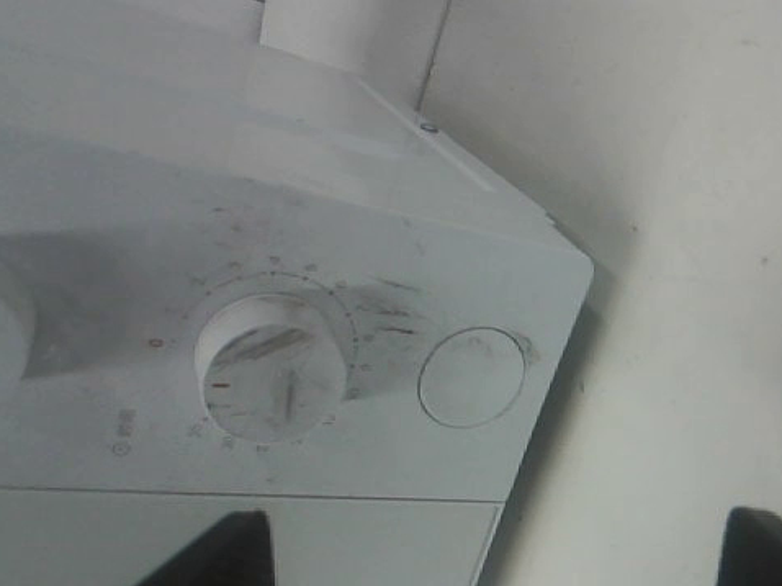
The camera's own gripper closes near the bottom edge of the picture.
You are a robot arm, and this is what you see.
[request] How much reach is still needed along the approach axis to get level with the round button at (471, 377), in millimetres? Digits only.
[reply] 133
